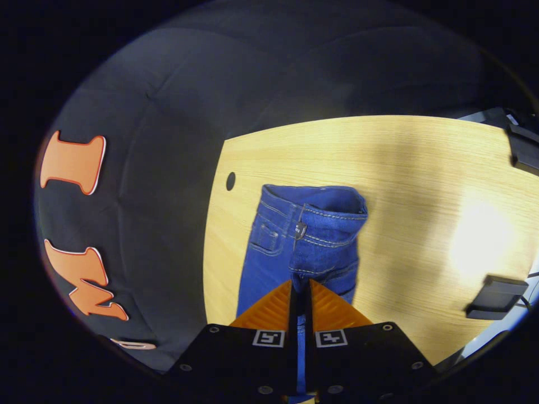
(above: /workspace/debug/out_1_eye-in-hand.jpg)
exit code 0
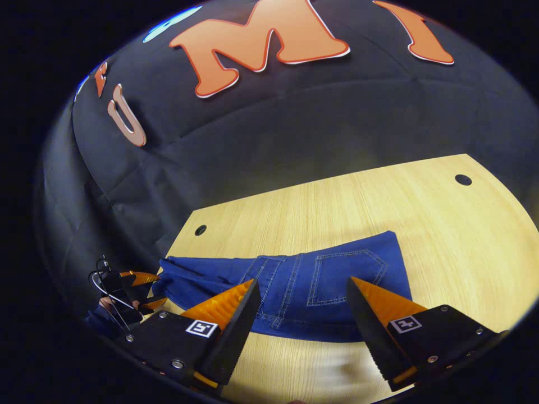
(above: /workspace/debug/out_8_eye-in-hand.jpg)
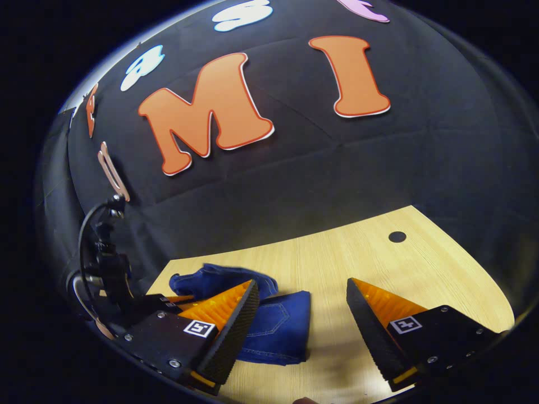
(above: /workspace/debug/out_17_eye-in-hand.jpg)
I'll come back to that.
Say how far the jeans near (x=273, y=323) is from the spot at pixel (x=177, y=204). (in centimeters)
51.5 cm
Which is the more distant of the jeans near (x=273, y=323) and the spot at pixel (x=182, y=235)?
The spot at pixel (x=182, y=235)
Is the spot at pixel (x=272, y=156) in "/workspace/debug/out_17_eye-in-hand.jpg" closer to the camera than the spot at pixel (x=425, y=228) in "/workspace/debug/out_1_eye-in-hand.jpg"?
No
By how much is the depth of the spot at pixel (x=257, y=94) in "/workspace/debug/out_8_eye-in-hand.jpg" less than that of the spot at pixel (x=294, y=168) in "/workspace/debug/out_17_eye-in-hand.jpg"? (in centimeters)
11.4 cm
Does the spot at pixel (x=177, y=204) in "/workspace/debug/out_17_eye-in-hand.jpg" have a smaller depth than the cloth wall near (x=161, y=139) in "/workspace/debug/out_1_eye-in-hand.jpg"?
No
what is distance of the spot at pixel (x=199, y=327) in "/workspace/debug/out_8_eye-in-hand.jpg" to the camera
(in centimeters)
6.7 cm
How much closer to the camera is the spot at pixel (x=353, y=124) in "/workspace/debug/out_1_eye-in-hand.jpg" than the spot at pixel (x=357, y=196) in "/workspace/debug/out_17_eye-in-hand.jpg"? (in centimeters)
27.8 cm
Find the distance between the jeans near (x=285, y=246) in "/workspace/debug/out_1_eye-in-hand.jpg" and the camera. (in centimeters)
27.5 cm
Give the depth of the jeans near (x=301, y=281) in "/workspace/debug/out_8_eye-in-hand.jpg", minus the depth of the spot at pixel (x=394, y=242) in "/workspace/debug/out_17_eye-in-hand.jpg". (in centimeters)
-12.6 cm
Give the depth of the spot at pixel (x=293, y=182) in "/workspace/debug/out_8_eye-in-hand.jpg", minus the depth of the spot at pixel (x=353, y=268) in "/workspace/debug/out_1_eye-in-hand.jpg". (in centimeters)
38.8 cm
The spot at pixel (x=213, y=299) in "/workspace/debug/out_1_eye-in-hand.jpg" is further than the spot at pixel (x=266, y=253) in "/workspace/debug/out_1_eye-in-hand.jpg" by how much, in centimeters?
21.3 cm
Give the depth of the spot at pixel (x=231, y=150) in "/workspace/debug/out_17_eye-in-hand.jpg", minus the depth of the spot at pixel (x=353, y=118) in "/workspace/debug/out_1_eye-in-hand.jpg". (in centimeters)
24.3 cm
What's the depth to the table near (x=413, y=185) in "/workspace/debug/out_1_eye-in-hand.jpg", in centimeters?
14.5 cm
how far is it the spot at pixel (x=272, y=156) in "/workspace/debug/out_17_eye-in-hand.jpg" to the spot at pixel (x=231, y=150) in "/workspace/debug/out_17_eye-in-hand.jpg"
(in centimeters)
11.3 cm
